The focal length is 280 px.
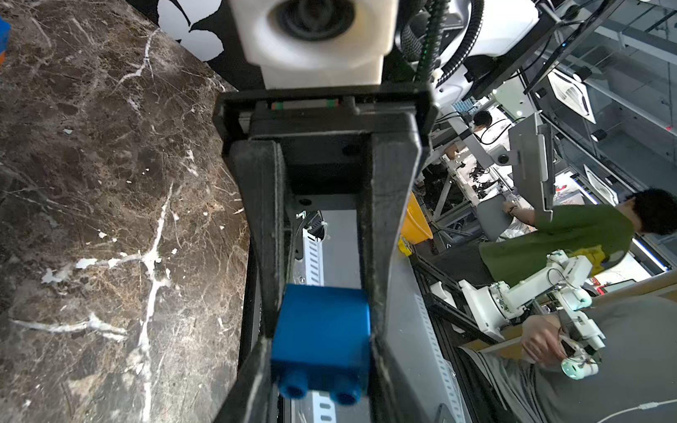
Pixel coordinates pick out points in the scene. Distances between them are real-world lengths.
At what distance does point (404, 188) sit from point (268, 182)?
0.05 metres

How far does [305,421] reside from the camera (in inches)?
12.36

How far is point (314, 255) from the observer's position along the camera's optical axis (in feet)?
1.56

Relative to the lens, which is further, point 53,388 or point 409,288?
point 409,288

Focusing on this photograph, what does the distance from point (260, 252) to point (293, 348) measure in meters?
0.04

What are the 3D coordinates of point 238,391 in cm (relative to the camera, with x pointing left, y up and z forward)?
(2.6, -4.3, 7.2)

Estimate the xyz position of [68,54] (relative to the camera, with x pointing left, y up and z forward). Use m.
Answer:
(0.330, 0.179, 0.299)

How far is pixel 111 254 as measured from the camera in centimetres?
24.0

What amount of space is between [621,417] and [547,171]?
67.8 centimetres

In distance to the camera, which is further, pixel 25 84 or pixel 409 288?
pixel 409 288

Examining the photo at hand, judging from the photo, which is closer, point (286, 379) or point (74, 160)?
point (286, 379)

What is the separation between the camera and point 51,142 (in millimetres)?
242

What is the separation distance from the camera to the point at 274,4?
0.168 feet

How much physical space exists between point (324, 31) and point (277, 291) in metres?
0.08

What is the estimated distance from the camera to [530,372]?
0.93m

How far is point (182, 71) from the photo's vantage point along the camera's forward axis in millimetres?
454

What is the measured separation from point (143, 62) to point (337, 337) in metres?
0.49

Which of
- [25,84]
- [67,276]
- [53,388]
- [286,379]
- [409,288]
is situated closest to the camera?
[286,379]

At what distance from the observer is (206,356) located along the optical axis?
26.7 cm

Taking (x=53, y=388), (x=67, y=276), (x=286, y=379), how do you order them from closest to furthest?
(x=286, y=379) → (x=53, y=388) → (x=67, y=276)

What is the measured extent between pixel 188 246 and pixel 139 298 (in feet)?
0.24

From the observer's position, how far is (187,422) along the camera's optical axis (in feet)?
0.76

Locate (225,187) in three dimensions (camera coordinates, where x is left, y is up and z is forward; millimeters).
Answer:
(169, 34, 398)
